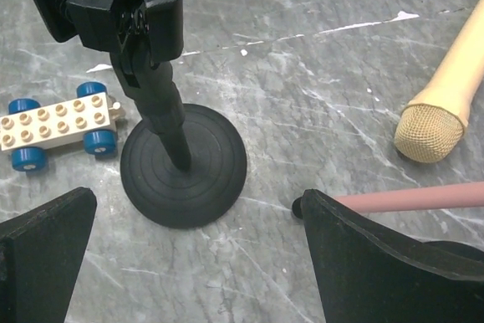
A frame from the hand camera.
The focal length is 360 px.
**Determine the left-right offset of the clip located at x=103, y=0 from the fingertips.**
Best guess: 0.026 m left.

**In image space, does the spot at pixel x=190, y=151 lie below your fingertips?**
No.

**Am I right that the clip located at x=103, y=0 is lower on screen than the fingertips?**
No.

